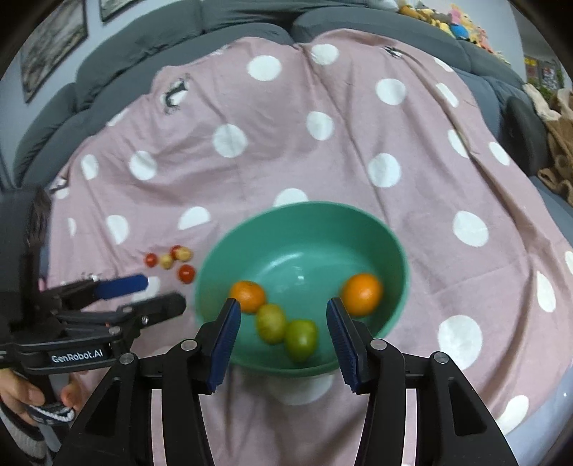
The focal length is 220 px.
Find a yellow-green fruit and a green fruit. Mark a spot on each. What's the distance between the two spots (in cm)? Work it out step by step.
Yellow-green fruit: at (271, 323), depth ≈ 20.9 cm
Green fruit: at (302, 339), depth ≈ 18.8 cm
Gap in the image plane ≈ 3.0 cm
Depth gap = 20.9 - 18.8 = 2.1 cm
Distance = √(gap in the image plane² + depth gap²) = √(3.0² + 2.1²) = 3.7 cm
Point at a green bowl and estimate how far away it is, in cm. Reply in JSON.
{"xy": [304, 207], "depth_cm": 27.3}
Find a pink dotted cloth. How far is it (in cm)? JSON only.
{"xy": [287, 125], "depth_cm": 41.0}
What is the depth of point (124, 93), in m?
0.403
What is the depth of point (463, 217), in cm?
27.5
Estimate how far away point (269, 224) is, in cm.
28.0
